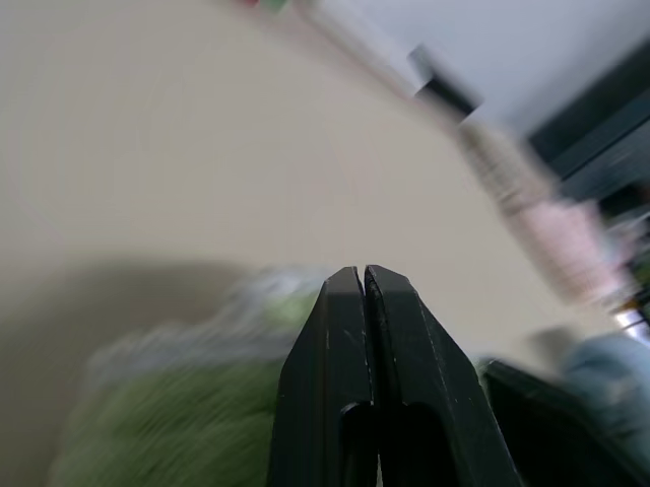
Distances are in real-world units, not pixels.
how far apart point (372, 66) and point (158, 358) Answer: 0.527 m
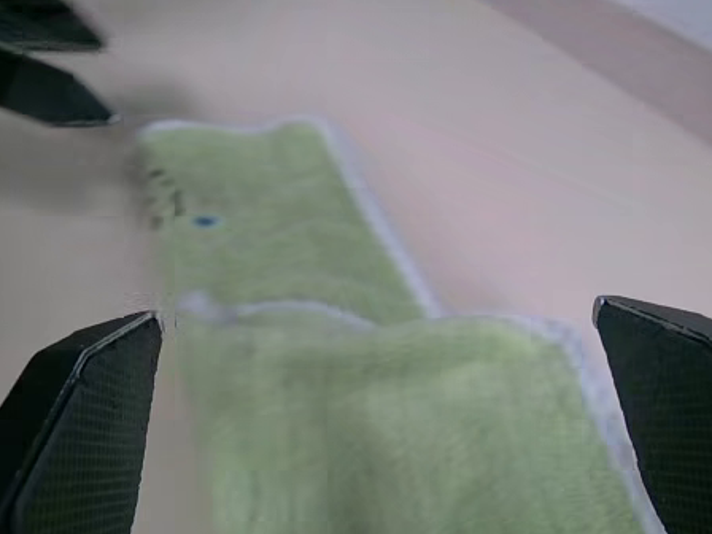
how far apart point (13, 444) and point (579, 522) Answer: 0.164 m
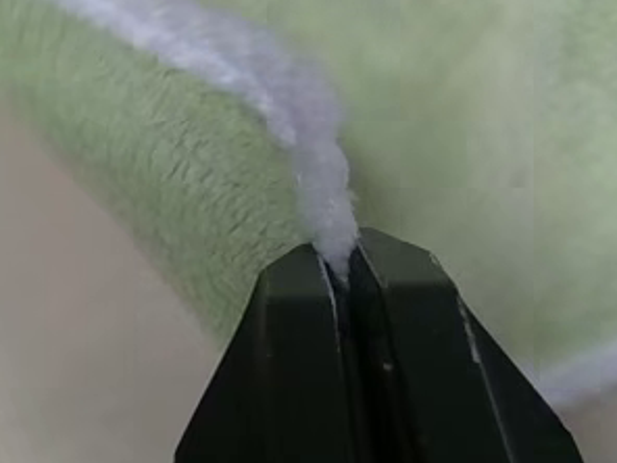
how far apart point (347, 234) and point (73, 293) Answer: 0.067 m
